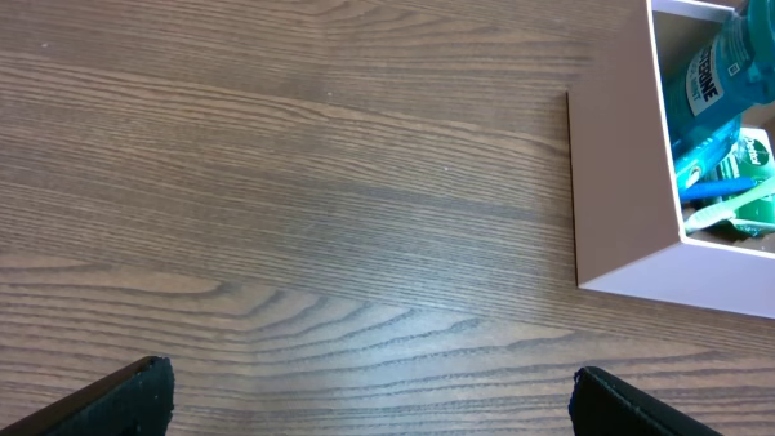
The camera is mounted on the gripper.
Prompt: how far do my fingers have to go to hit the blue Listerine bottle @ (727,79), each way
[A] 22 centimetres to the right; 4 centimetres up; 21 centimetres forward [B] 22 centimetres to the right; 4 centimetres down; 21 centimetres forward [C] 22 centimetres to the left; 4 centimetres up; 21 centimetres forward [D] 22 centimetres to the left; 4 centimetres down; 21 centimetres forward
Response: [A] 22 centimetres to the right; 4 centimetres up; 21 centimetres forward

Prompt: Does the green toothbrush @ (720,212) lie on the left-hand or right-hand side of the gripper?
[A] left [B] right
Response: [B] right

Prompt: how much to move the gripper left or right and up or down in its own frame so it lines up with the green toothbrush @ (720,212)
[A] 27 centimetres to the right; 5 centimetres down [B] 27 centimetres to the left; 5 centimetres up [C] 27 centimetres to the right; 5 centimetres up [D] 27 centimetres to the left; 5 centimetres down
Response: [A] 27 centimetres to the right; 5 centimetres down

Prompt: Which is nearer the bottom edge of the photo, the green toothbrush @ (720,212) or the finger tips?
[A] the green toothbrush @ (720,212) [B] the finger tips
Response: [B] the finger tips

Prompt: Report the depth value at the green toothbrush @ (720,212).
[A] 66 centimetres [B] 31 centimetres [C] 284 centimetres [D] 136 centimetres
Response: [B] 31 centimetres

